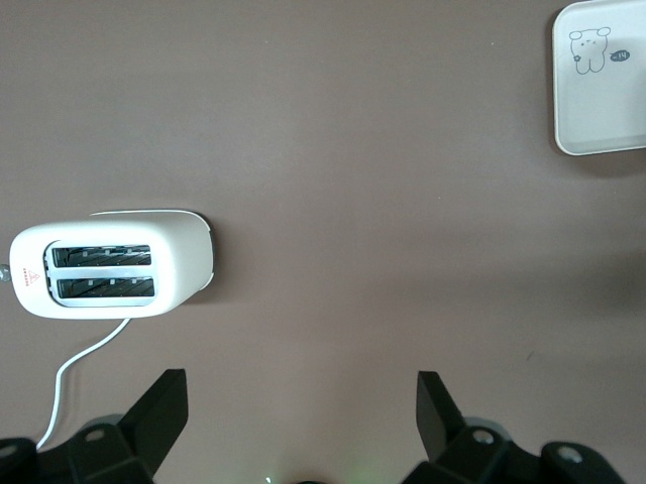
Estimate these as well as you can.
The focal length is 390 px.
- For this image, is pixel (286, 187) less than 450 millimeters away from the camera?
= no
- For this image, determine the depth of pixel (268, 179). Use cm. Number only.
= 63.1
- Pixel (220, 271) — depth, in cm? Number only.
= 65.8
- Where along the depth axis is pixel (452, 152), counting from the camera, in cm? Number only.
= 61.8
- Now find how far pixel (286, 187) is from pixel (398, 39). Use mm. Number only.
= 283
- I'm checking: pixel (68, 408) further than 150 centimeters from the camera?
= no
